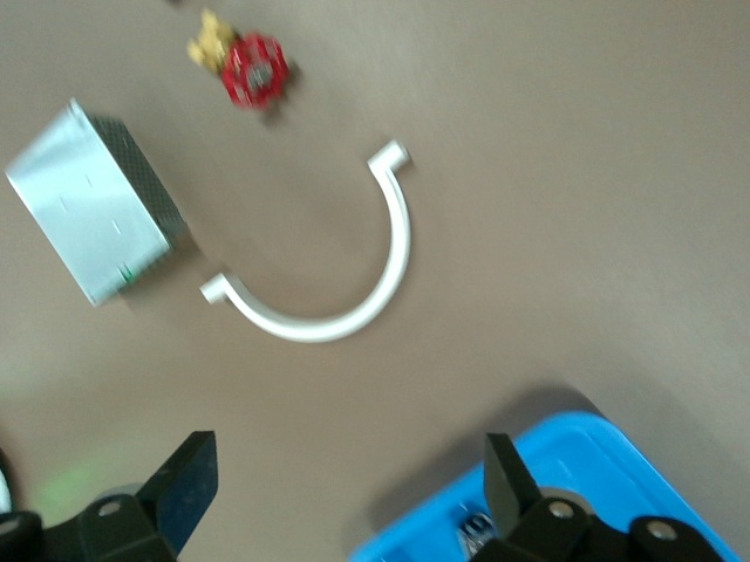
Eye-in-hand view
The physical width of the grey metal box near (84, 178) comes out to 10.4 centimeters.
From the lens, the white bracket near (225, 286) is about 36.4 centimeters away.
The Euclidean distance from the white bracket near (225, 286) to the grey metal box near (84, 178) measures 14.1 centimeters.
